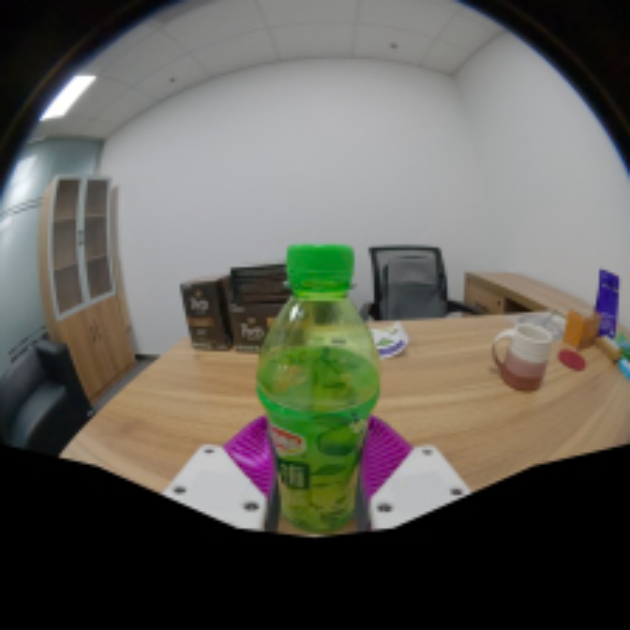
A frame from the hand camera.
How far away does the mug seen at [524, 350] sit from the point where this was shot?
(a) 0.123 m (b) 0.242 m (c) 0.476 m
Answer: (b) 0.242 m
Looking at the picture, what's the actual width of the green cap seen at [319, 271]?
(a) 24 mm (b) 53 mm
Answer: (a) 24 mm
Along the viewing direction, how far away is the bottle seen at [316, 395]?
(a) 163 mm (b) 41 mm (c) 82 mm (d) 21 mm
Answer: (c) 82 mm
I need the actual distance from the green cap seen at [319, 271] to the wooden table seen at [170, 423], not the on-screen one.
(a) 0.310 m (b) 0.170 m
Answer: (a) 0.310 m
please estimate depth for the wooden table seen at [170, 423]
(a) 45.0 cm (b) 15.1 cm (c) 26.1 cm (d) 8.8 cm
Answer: (c) 26.1 cm
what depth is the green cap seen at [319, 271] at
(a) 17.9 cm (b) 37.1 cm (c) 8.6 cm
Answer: (c) 8.6 cm
